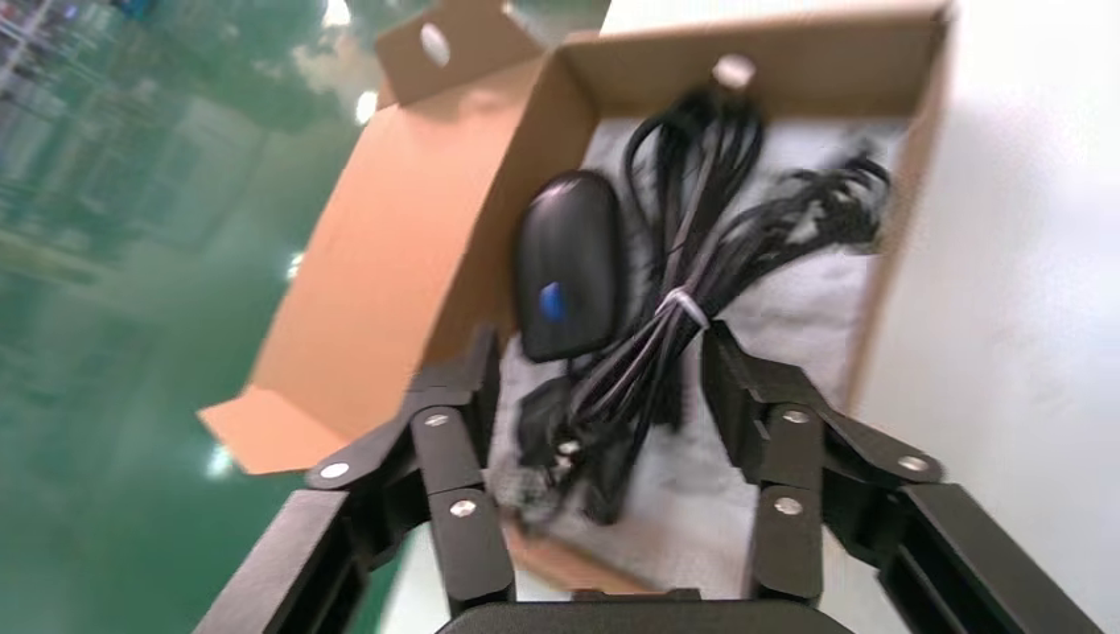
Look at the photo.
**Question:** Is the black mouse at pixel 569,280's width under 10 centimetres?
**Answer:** yep

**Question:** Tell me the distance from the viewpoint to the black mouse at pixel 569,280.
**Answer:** Depth: 26.5 centimetres.

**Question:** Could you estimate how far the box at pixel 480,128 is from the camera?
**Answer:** It's roughly 30.8 centimetres from the lens.

